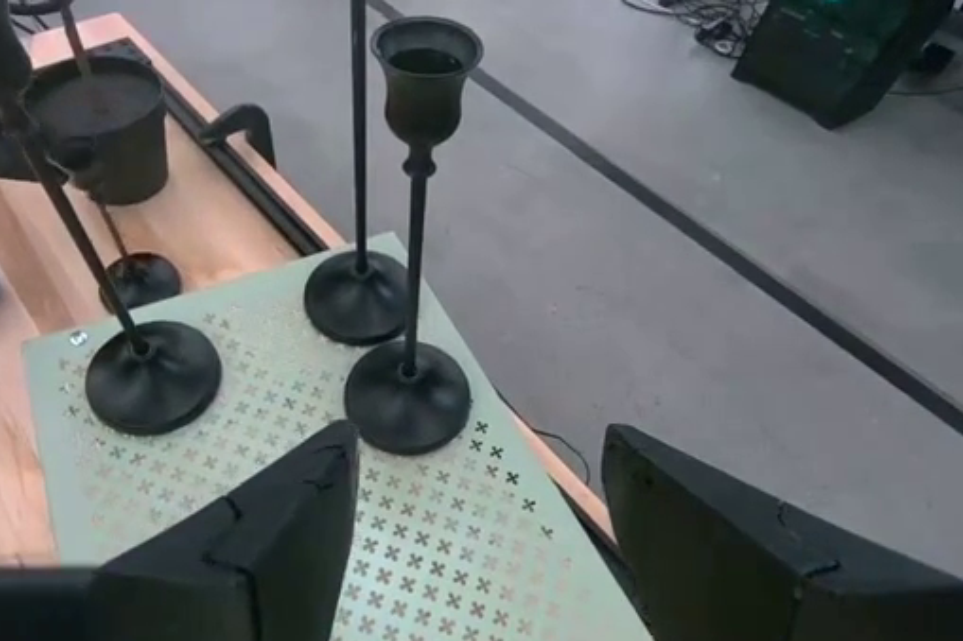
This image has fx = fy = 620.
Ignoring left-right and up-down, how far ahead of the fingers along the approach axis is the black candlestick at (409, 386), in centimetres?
19.9 centimetres forward.
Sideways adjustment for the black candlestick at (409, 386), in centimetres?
Estimate: 1.9 centimetres to the left.
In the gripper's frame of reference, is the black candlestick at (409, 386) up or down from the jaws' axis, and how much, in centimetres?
Go 8.0 centimetres down.
